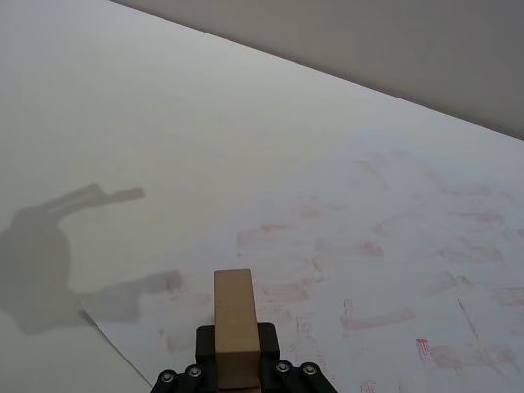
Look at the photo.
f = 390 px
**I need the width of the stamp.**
1.9 centimeters

